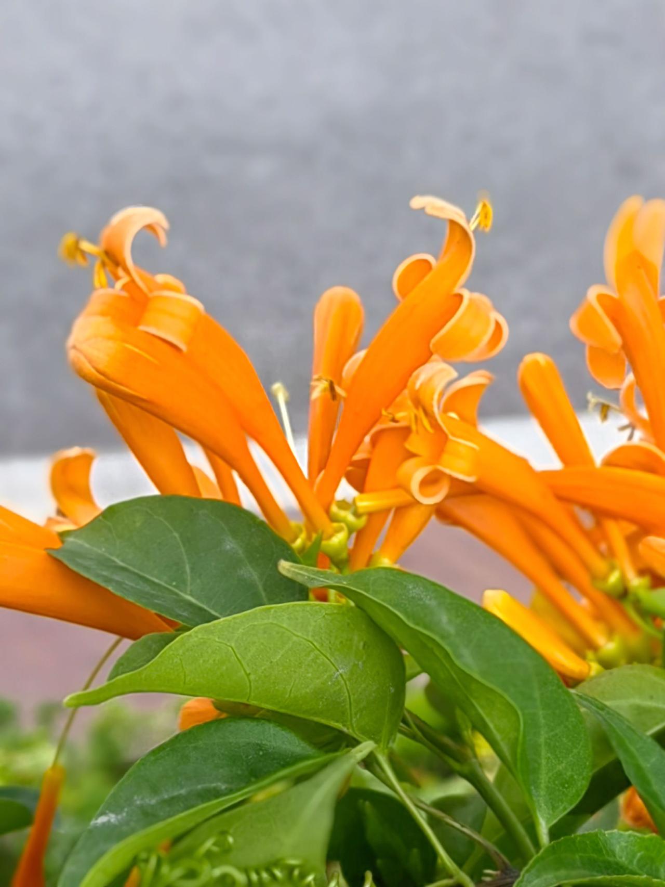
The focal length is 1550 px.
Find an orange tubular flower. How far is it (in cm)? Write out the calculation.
Position in the image: (202, 359)
Endpoints: (109, 226), (327, 535)
Apparent size = sqrt((327 - 109)**2 + (535 - 226)**2) = 378 px
Physical size ~ 6.3 cm
Depth = focal length * physical size / apparent size = 1550 * 6.3 / 378 = 25.8 cm
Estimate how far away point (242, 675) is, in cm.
21.3
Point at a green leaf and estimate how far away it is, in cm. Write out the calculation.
Position in the image: (283, 668)
Endpoints: (74, 694), (403, 673)
Apparent size = sqrt((403 - 74)**2 + (694 - 673)**2) = 330 px
Physical size ~ 4.6 cm
Depth = focal length * physical size / apparent size = 1550 * 4.6 / 330 = 21.6 cm
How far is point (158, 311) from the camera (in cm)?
25.1
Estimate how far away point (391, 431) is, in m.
0.271
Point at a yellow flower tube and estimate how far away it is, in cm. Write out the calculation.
Position in the image: (536, 634)
Endpoints: (486, 591), (586, 678)
Apparent size = sqrt((586 - 486)**2 + (678 - 591)**2) = 133 px
Physical size ~ 2.4 cm
Depth = focal length * physical size / apparent size = 1550 * 2.4 / 133 = 28.0 cm
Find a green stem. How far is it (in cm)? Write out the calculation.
Position in the image: (474, 779)
Endpoints: (410, 712), (534, 855)
Apparent size = sqrt((534 - 410)**2 + (855 - 712)**2) = 189 px
Physical size ~ 3.0 cm
Depth = focal length * physical size / apparent size = 1550 * 3.0 / 189 = 24.6 cm
